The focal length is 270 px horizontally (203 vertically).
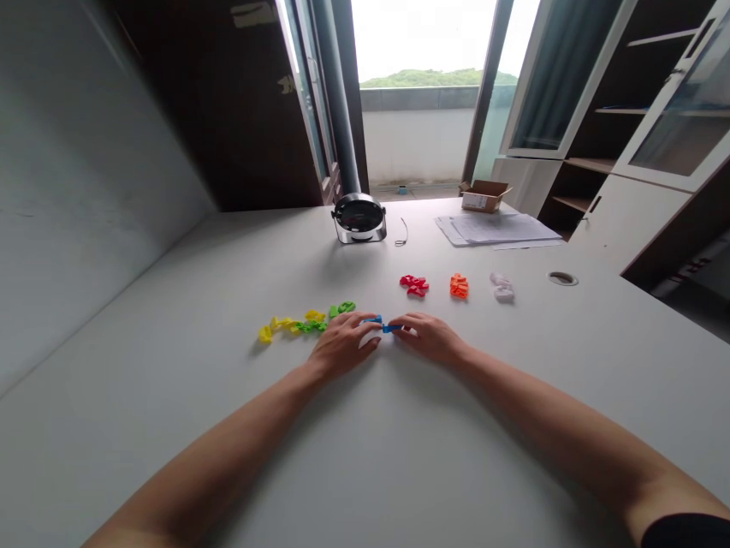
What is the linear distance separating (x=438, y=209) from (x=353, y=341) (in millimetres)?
798

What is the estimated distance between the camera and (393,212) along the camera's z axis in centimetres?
99.8

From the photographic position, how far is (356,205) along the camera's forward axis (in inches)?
29.19

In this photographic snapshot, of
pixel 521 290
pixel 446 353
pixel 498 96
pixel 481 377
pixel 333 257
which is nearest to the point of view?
pixel 481 377

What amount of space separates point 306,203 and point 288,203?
7.4 cm

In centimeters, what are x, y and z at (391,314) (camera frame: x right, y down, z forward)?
(5.8, 11.0, 56.2)

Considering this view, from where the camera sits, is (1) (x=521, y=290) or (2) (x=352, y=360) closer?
(2) (x=352, y=360)

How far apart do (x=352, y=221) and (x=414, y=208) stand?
402 millimetres

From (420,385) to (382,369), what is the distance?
67mm

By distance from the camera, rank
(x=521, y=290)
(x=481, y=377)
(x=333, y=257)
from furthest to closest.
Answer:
(x=333, y=257)
(x=521, y=290)
(x=481, y=377)

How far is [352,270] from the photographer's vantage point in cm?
70.7

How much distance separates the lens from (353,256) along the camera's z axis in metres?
0.77

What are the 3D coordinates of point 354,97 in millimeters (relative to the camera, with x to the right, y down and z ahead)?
(-58, -1438, 1569)

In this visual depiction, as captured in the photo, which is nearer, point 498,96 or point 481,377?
point 481,377

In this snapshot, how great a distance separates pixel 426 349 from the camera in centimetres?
44.1

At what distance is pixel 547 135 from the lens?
5.340 ft

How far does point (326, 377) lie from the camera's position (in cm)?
41.7

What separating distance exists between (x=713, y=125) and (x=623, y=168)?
108.1cm

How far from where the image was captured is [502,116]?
1658mm

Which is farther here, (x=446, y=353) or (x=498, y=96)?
(x=498, y=96)

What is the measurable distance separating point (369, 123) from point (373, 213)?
2411 mm

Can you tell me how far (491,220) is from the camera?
0.88 metres

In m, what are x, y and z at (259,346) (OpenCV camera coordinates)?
(-0.196, 0.179, 0.535)
